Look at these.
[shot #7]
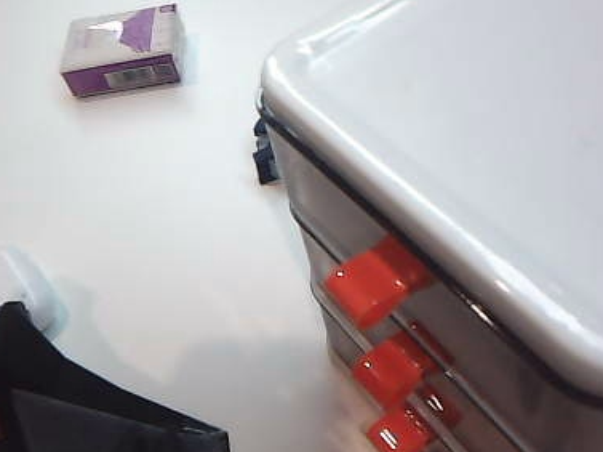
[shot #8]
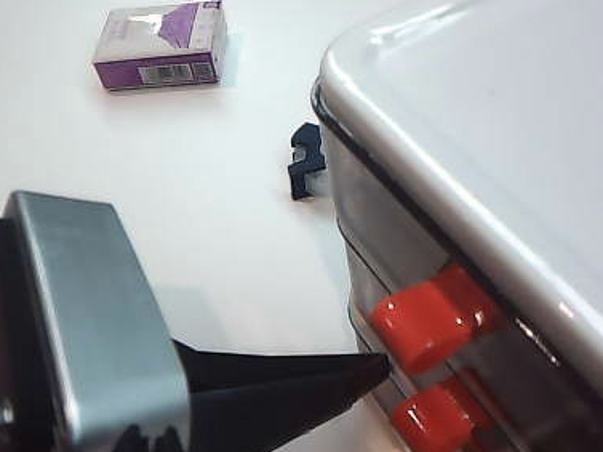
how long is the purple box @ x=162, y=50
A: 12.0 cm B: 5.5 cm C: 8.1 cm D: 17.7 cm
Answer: C
